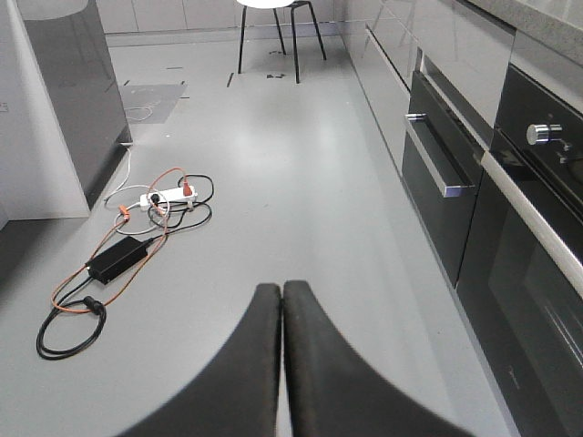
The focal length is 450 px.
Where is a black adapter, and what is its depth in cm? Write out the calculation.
Position in the image: (118, 259)
Opposite edges: (112, 244), (129, 268)
Apparent size = √((129 − 112)² + (268 − 244)²) = 29 px
True size ≈ 10.0 cm
Depth = focal length × true size / apparent size = 450 × 10.0 / 29 = 155.2 cm
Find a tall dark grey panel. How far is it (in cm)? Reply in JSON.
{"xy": [72, 91], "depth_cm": 167.4}
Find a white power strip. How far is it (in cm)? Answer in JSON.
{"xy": [168, 194], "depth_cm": 178.9}
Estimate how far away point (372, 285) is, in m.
1.37
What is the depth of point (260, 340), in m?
0.09
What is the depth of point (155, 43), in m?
3.79
